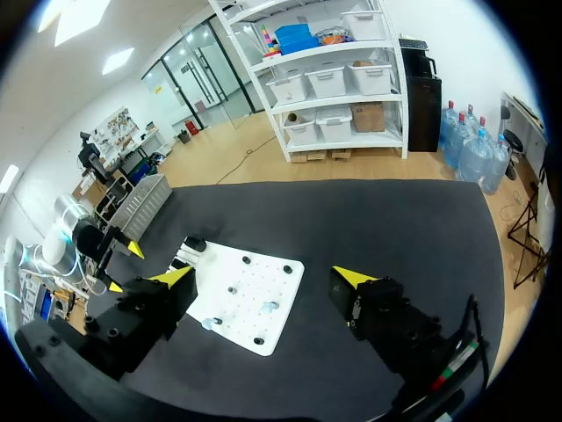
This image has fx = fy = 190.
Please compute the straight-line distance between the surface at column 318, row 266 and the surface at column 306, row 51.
The surface at column 318, row 266 and the surface at column 306, row 51 sit about 1.368m from each other.
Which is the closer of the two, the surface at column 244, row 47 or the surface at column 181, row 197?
Out of the surface at column 244, row 47 and the surface at column 181, row 197, closest to the camera is the surface at column 181, row 197.
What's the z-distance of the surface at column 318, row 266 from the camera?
From the look of it, the surface at column 318, row 266 is 0.272m from the camera.
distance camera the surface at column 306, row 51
The surface at column 306, row 51 appears at a camera distance of 0.951m.
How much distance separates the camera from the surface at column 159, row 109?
The surface at column 159, row 109 has a depth from the camera of 3.810m.
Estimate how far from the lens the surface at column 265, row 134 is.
Relative to the camera, the surface at column 265, row 134 sits at a depth of 2.505m.
